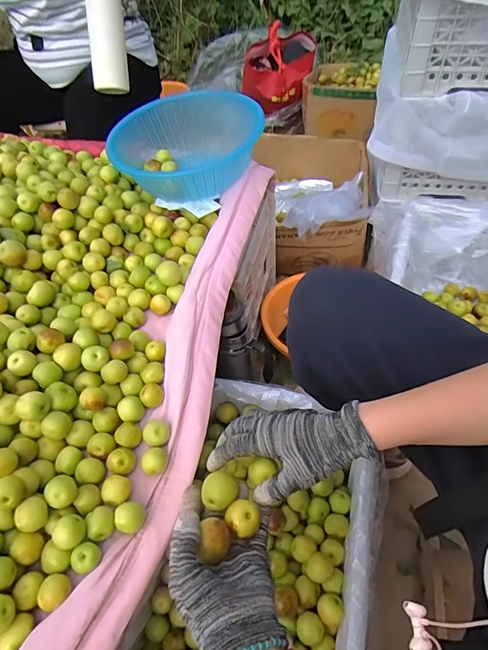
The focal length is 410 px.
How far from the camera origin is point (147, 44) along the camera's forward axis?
1.20m

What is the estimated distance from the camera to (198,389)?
53.5 cm

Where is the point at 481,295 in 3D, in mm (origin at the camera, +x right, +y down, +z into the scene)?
(585, -74, 1010)

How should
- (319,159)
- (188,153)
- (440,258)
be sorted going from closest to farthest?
(188,153)
(440,258)
(319,159)

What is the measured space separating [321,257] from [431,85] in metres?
0.45

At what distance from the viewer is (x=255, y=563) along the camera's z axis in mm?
353

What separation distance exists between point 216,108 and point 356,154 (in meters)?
0.60

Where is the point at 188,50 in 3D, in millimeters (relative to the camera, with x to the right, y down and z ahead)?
(-270, -1336, 1993)

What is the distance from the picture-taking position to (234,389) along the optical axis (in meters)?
0.67

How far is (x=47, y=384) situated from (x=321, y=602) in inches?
17.47

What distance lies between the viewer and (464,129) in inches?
33.46

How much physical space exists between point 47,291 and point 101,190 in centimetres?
22.1

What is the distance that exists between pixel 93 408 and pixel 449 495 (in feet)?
1.32

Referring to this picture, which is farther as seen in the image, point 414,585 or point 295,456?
point 414,585

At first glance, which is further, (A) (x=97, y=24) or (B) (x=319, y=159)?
(B) (x=319, y=159)

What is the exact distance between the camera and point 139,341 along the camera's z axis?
22.60 inches

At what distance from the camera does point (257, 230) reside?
0.85m

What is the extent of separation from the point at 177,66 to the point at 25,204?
175.6 centimetres

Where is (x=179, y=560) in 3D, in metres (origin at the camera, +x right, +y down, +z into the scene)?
(-0.050, 0.184, 0.321)

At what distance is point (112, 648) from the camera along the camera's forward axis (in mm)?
384

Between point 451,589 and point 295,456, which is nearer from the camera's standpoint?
point 295,456

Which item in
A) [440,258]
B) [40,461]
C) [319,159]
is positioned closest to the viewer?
[40,461]

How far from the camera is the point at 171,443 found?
50.7 cm
